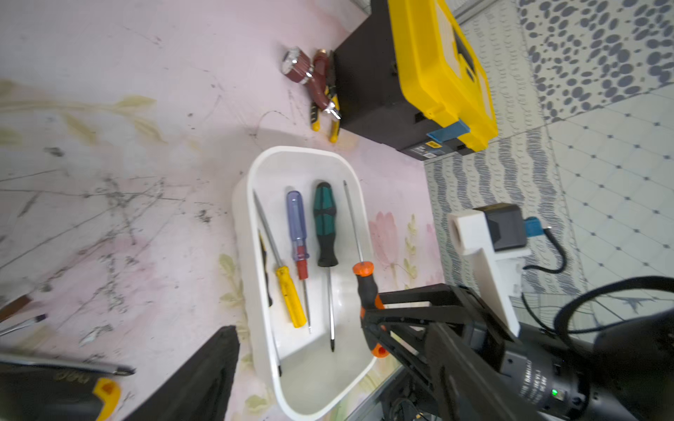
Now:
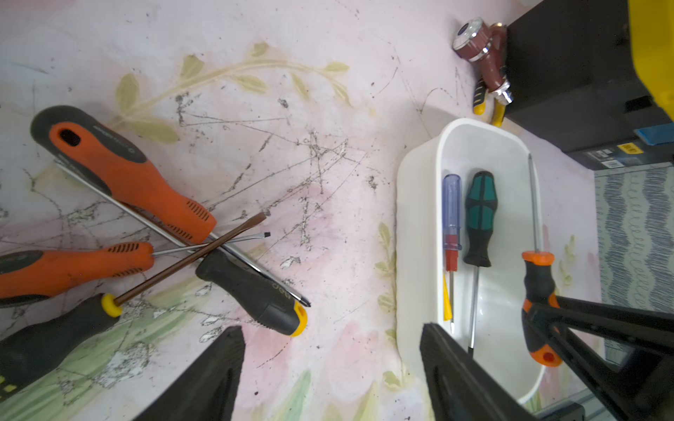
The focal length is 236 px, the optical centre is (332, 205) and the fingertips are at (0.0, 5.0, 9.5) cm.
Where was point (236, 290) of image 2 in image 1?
out of view
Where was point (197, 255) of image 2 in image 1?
out of view
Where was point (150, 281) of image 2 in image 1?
out of view
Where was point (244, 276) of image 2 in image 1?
[6, 381]
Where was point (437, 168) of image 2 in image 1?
[248, 199]
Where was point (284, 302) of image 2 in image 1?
[74, 391]
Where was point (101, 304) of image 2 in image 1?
out of view
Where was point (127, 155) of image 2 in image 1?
out of view
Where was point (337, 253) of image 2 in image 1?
[167, 302]
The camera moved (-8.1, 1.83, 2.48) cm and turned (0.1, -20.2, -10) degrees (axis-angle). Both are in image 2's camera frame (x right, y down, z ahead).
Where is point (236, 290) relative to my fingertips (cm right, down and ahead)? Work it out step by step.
Same point in image 1: out of view, so can't triangulate
Estimated depth ≈ 16.3 cm
Right of the camera ≈ -6.6 cm
Down from the camera ≈ 5.5 cm
From the fingertips = (right, down, depth) − fingertips = (-6.6, 5.5, 16.3) − (0.0, 5.0, 9.5) = (-6.6, 0.5, 6.8) cm
Between the fingers? no
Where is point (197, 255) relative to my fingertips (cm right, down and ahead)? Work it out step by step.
Same point in image 1: out of view, so can't triangulate
Estimated depth ≈ 15.6 cm
Right of the camera ≈ -8.9 cm
Down from the camera ≈ 3.1 cm
From the fingertips = (right, down, depth) − fingertips = (-8.9, 3.1, 15.6) − (0.0, 5.0, 9.5) = (-8.9, -1.9, 6.1) cm
Between the fingers? no
